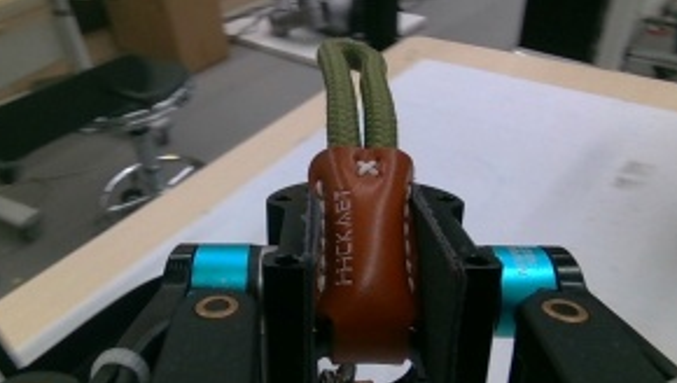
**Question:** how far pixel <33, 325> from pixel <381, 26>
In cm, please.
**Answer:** About 136.7 cm apart.

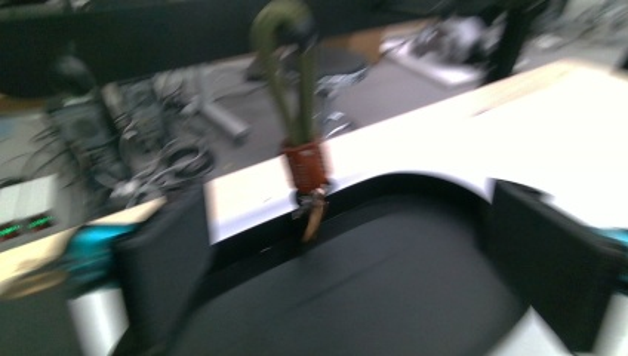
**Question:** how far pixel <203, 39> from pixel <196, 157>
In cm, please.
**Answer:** About 142.6 cm apart.

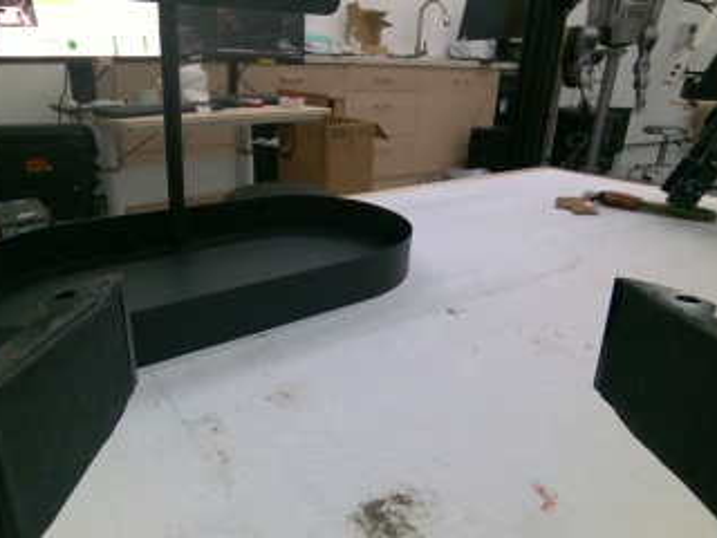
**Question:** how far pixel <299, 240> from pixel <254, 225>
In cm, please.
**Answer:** About 4.2 cm apart.

